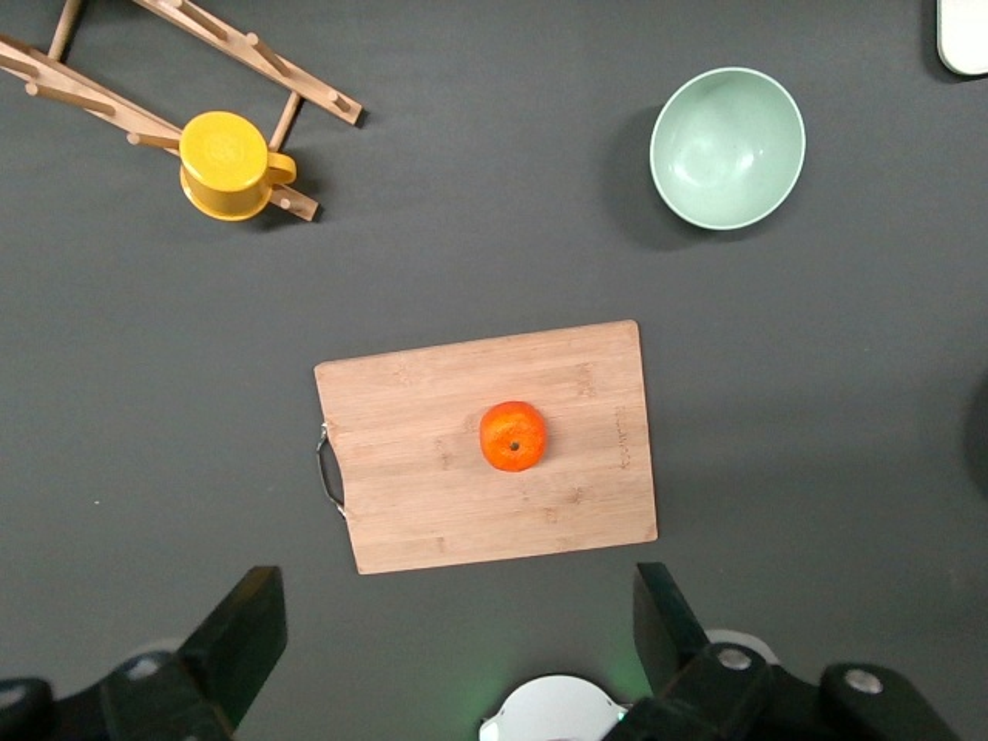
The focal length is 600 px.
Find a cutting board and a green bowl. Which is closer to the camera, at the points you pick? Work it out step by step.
Cutting board: at (426, 502), depth ~ 63.8 cm
Green bowl: at (729, 138), depth ~ 55.3 cm
Depths: 55.3 < 63.8
Closer: green bowl
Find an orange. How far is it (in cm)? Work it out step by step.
Location: (513, 425)
Edge pixels: (512, 402), (512, 471)
Span in pixels = 471 - 402 = 69 px
Physical span ~ 6.7 cm
Depth = focal length * physical span / span in pixels = 600 * 6.7 / 69 = 58.3 cm
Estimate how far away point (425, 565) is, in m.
0.655
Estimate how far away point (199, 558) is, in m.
0.672
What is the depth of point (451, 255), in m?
0.596
